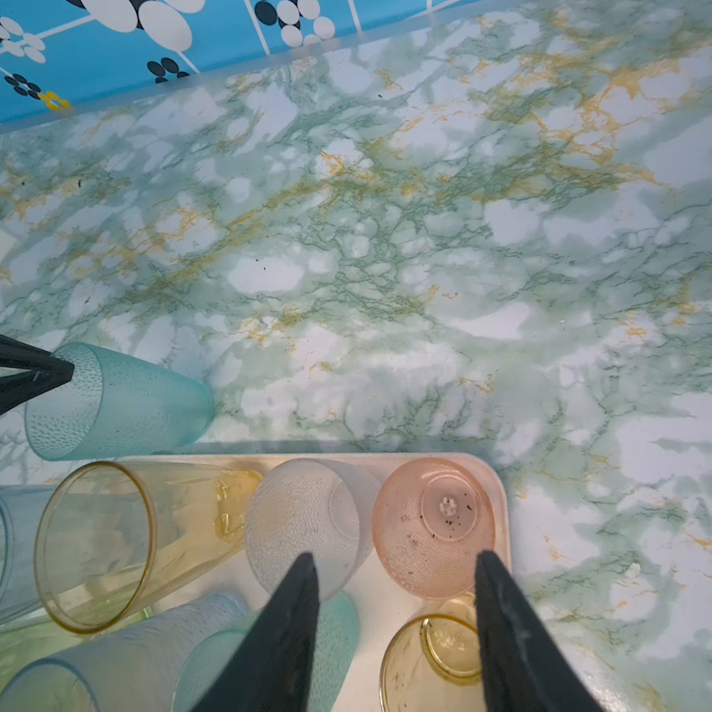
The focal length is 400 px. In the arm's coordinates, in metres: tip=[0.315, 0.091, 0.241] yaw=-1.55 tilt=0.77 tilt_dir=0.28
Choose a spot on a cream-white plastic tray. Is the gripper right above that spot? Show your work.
Cream-white plastic tray: at (388, 606)
Spot straight below the gripper: (460, 497)
Error right in the image ≈ -0.059 m
Error up in the image ≈ -0.075 m
Image right, in the arm's axes = (cos(yaw), sin(yaw)) = (cos(-1.55), sin(-1.55)) = (0.021, -1.000)
Image up, in the arm's axes = (-sin(yaw), cos(yaw)) = (1.000, 0.021)
Move = error right × image right + error up × image up = -0.059 × (0.021, -1.000) + (-0.075) × (1.000, 0.021) = (-0.076, 0.057) m
Target = tip + move = (0.315, 0.091) + (-0.076, 0.057) = (0.239, 0.148) m
Distance to move = √((-0.076)² + 0.057²) = 0.095 m
Lined up (within 0.02 m)? 0.095 ≥ 0.02, so no
